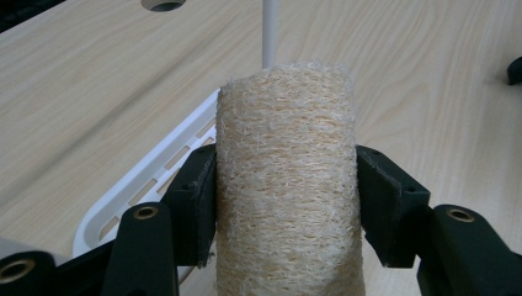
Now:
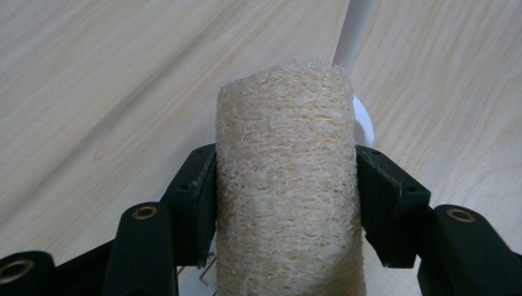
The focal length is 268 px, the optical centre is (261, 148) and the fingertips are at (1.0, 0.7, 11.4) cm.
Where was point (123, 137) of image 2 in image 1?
[126, 123]
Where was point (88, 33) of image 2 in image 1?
[101, 56]
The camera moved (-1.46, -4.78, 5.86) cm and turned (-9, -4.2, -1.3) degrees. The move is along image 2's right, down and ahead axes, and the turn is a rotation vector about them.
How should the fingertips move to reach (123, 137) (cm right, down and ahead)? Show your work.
In image 1: (126, 123)
Lens distortion: small
Without the rotation = (126, 123) rotated by (9, 4.2, 1.3) degrees = (148, 78)
Shift in y = 78 - 137 = -59 px
Pixels from centre = 78 - 148 = -70 px
Depth = (focal length * move down - pixels from centre * move ahead) / shift = (268 * (-4.78) - (-70) * 5.86) / (-59) = (-1281.04 - (-410.2)) / (-59) = -870.84 / (-59) = 14.8 cm
Right of the camera = (x - centre x) * depth / focal length = (123 - 261) * 14.8 / 268 = -7.6 cm
Down from the camera = (y - centre y) * depth / focal length = (137 - 148) * 14.8 / 268 = -0.6 cm
From the fingertips = (right, down, depth) - fingertips = (-7.6, -0.6, 14.8) - (1.0, 0.7, 11.4) = (-8.6, -1.3, 3.4) cm
Between the fingers? no
